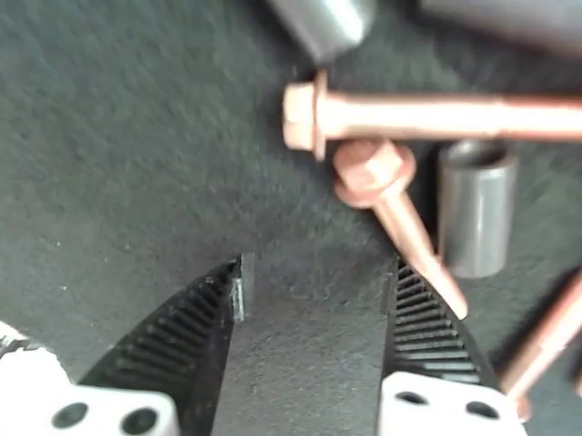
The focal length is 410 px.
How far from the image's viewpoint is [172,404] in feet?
0.24

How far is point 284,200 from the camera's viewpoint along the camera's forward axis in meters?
0.12

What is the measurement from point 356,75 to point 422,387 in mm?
68

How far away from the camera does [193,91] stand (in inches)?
4.15

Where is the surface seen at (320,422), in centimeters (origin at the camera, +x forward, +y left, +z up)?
(19.3, -1.4, -9.5)

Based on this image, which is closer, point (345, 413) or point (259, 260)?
point (259, 260)

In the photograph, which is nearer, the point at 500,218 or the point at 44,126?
the point at 500,218

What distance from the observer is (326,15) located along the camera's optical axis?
76 millimetres

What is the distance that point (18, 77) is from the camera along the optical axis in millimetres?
113

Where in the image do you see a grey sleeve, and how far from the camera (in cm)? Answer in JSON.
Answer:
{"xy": [473, 219], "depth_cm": 10.1}

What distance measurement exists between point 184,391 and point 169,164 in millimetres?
66

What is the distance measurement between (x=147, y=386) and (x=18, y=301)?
13.7 centimetres

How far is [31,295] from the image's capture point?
17.6 cm

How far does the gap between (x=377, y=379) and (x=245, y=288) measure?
78mm

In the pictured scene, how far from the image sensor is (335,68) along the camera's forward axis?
0.10m

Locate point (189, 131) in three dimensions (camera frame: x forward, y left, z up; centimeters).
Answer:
(11.3, 2.8, 2.4)

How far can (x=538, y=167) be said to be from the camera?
10.0 centimetres

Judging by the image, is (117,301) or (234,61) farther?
(117,301)
